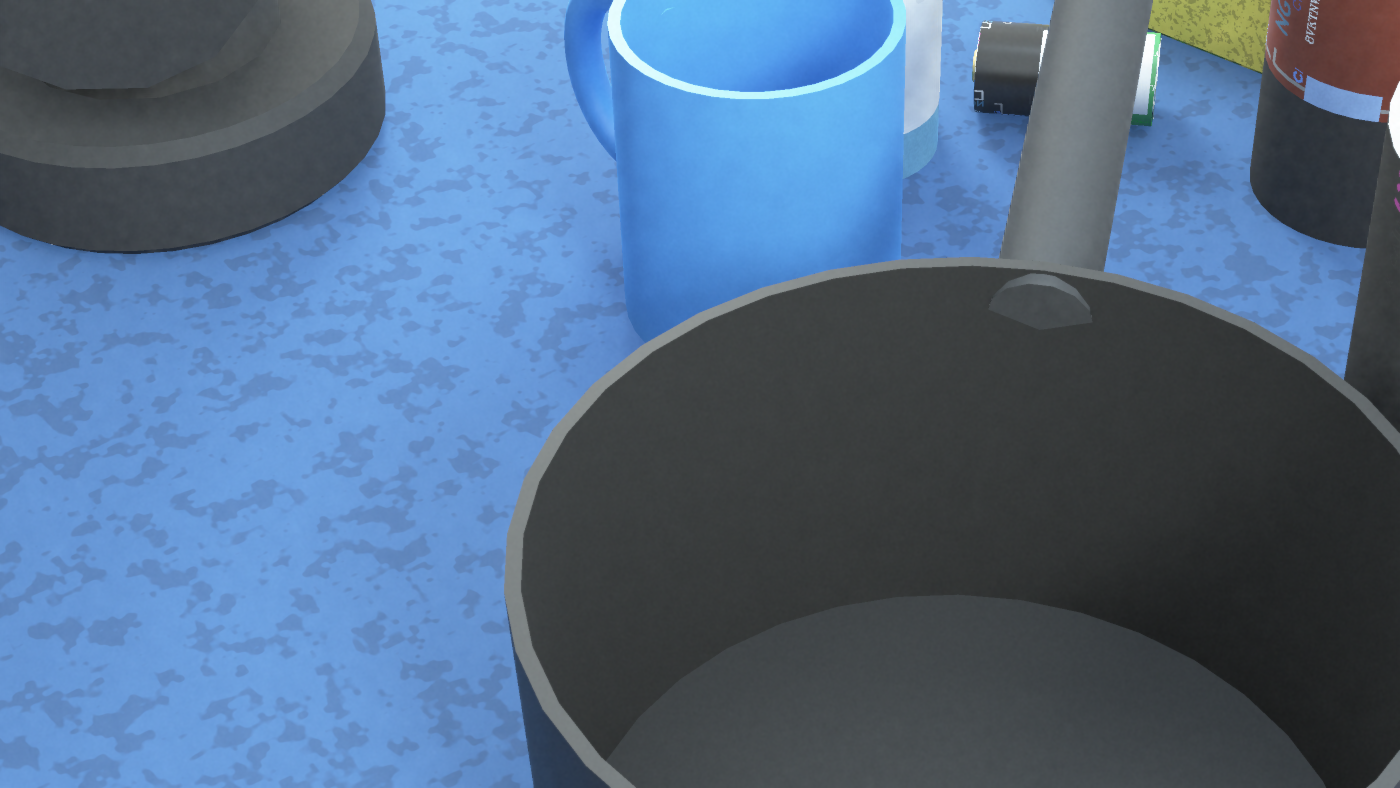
(1) Looking at this photo, would you say the mug near [743, 155] is nearer to the camera than the spot at [1387, 774]?
Solution: no
(2) From where this photo was taken, how far away is the spot at [989, 334]? Roughly is fine. Tell me briefly.
Solution: 21in or so.
(3) Which is further into the scene, the spot at [1248, 309] or the spot at [713, 495]? Answer in a sentence.
Solution: That would be the spot at [1248, 309].
(4) From the camera, how far is the spot at [284, 195]? Roughly is fine. Answer in a sentence.
Solution: The spot at [284, 195] sits about 27in away.
(5) How far away from the viewer does the spot at [1290, 89] sit? Roughly is fine. Tell me briefly.
Solution: About 26in from the camera.
(6) Distance of the spot at [618, 425] from camera < 47in?
Solution: yes
